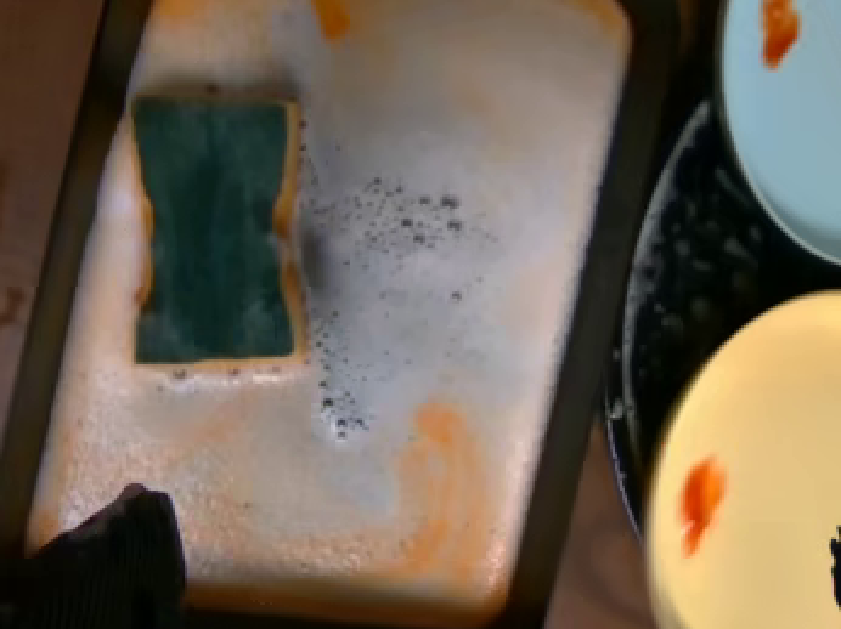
[request] Is the yellow plate at pixel column 832, row 404 closer to the image's left edge than to its right edge?
[reply] No
[request] Moving the sponge at pixel column 222, row 302 the least distance sideways to touch a side border, which border, left or right, would it touch?
[reply] Left
[request] If the gripper was sweeping leftward in the camera view to line up with the sponge at pixel column 222, row 302 and stopped now, which describes its error, stopped short or overshot?
[reply] Stopped short
